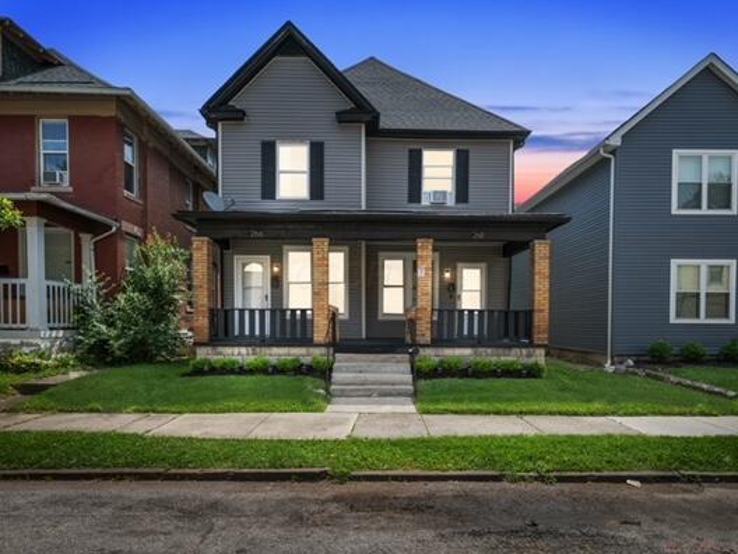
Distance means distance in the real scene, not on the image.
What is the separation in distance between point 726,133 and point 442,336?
407 inches

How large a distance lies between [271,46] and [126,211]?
643 centimetres

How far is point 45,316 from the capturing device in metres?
12.1

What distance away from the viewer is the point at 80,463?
5.77 metres

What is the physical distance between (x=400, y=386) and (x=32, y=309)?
352 inches

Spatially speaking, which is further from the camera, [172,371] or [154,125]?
[154,125]

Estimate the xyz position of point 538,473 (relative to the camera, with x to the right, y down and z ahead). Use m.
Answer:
(1.90, 2.20, 5.47)

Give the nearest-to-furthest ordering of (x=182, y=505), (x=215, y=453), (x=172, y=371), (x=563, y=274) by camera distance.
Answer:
(x=182, y=505) < (x=215, y=453) < (x=172, y=371) < (x=563, y=274)

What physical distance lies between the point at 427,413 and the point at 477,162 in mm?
8620

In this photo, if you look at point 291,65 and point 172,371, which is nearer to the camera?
point 172,371

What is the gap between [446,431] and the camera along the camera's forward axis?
23.4ft

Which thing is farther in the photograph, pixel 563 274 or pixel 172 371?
pixel 563 274

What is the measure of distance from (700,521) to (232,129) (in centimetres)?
1317

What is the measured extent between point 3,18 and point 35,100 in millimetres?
2624

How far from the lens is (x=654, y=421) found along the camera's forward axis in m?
7.79

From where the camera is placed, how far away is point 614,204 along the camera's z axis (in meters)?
14.1

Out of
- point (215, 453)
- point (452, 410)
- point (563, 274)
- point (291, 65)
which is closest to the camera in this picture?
point (215, 453)

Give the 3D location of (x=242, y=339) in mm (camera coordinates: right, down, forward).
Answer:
(-2972, 1464, 11675)

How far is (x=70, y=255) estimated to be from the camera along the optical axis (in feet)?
46.3

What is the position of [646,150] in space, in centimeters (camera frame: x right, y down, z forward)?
(798, -363, 1393)

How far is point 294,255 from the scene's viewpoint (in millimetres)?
13854

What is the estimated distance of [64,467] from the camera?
18.7 ft

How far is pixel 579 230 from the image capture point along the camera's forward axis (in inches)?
641
